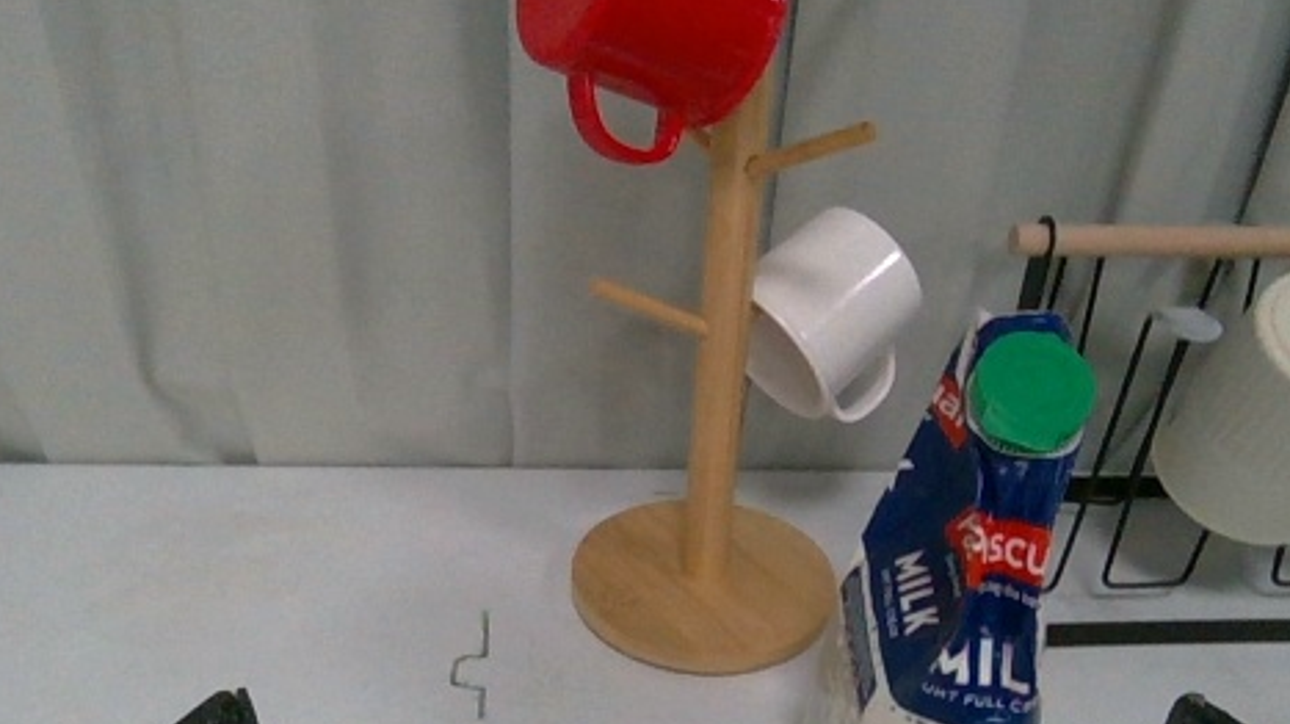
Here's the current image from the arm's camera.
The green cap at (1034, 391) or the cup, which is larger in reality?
the cup
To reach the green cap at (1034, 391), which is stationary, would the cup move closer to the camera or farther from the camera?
closer
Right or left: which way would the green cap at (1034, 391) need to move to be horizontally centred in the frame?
left
